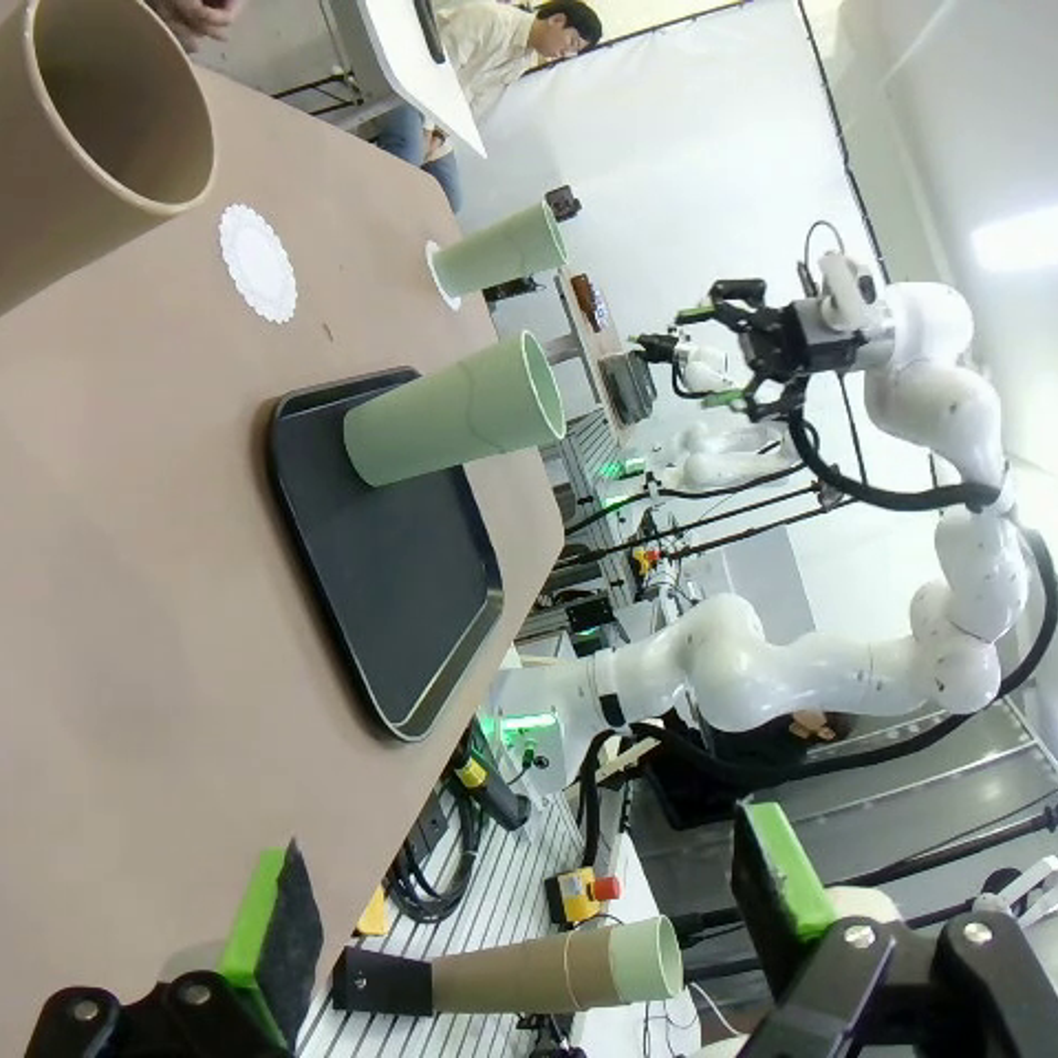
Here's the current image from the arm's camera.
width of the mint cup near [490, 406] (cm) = 6.7
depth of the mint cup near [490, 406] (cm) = 54.6
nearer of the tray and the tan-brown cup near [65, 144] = tan-brown cup
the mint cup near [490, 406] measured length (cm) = 16.5
